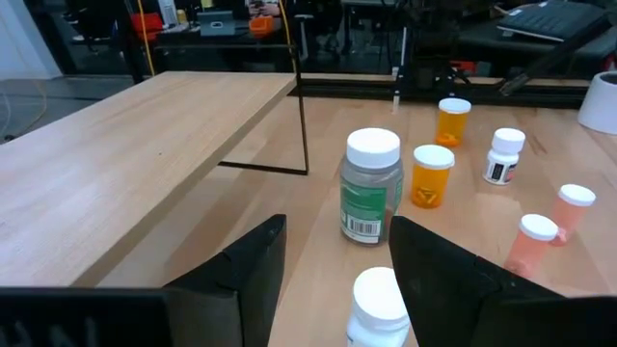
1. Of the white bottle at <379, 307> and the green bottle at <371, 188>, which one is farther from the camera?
Looks like the green bottle.
